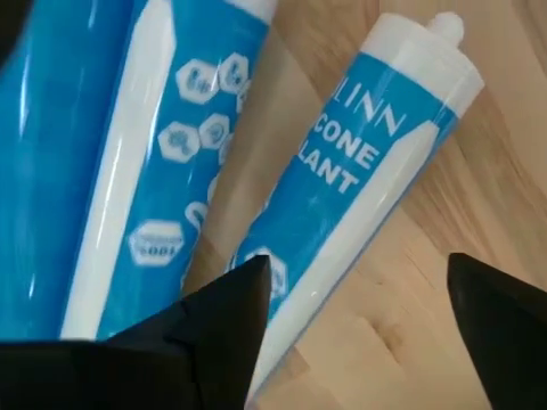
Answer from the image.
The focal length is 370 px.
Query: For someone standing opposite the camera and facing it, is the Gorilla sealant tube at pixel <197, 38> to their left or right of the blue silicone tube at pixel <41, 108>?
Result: left
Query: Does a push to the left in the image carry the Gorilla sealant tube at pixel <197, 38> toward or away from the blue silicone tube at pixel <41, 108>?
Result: toward
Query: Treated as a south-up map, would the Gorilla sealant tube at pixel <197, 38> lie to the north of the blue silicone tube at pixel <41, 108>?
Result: no
